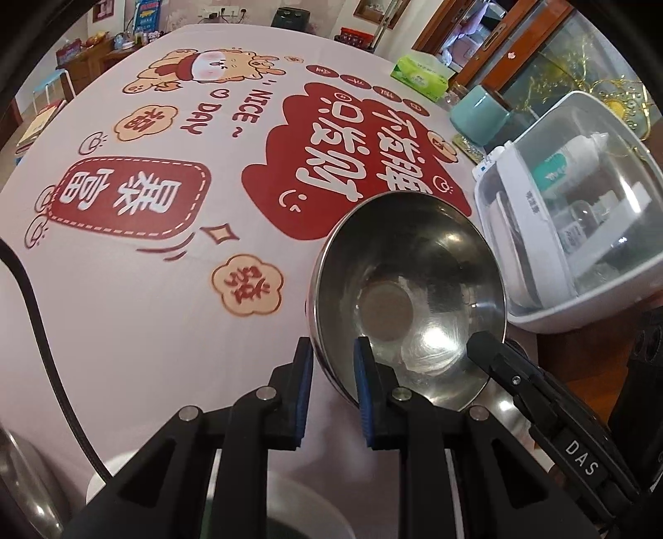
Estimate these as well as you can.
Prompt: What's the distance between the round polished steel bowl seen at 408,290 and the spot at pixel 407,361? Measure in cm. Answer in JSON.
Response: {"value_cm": 4.6}

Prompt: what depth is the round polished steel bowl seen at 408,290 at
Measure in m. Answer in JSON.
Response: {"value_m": 0.162}

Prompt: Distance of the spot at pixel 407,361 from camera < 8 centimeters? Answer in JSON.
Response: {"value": false}

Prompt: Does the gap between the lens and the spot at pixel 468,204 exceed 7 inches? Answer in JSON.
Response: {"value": true}

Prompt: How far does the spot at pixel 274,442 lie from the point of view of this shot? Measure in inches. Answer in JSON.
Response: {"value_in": 2.6}

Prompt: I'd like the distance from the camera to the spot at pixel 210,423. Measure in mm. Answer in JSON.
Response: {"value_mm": 68}

